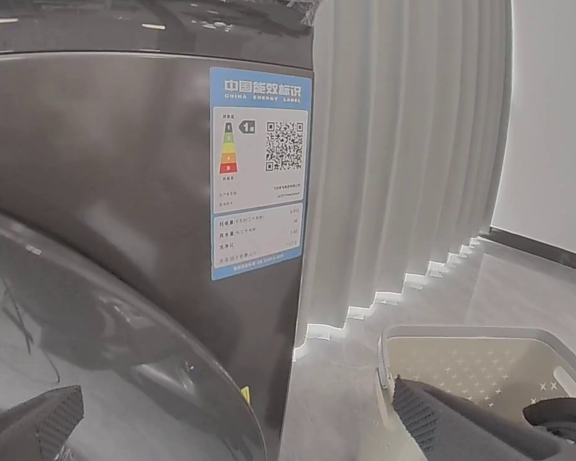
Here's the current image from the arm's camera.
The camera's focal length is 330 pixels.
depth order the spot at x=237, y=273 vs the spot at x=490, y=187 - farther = spot at x=490, y=187
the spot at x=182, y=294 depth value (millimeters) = 167
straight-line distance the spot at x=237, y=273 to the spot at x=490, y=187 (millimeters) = 2284
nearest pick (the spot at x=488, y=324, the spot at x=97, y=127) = spot at x=97, y=127
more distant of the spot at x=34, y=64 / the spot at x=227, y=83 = spot at x=227, y=83
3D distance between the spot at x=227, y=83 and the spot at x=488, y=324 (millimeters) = 1407
